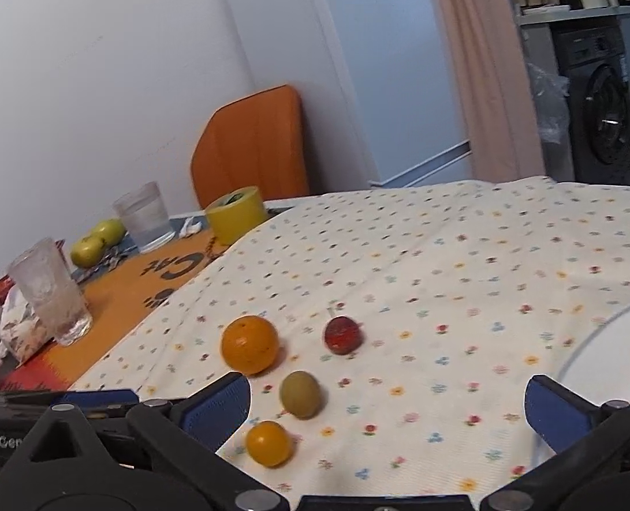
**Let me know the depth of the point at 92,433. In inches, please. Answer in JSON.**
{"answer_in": 2.8}

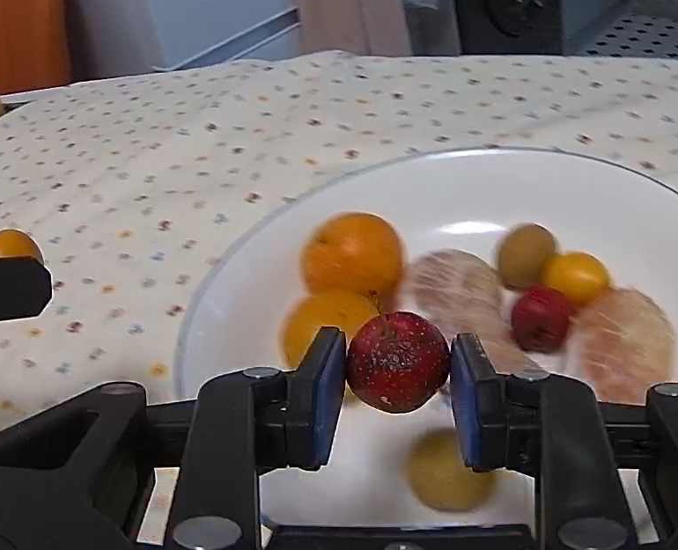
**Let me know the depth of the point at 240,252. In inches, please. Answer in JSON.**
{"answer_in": 10.8}

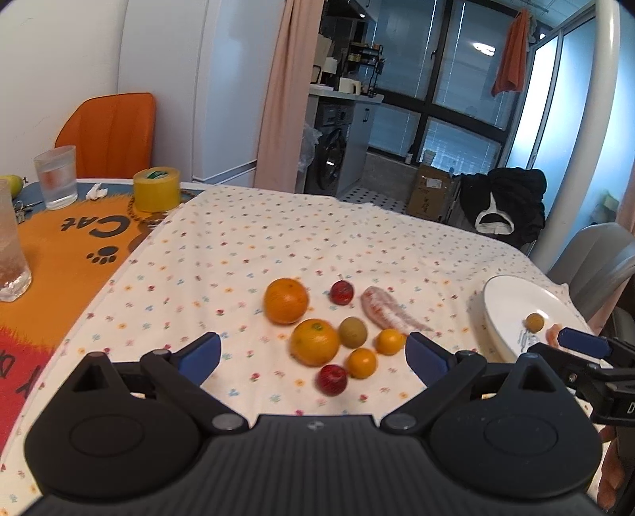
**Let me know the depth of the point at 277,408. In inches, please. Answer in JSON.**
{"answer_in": 7.8}

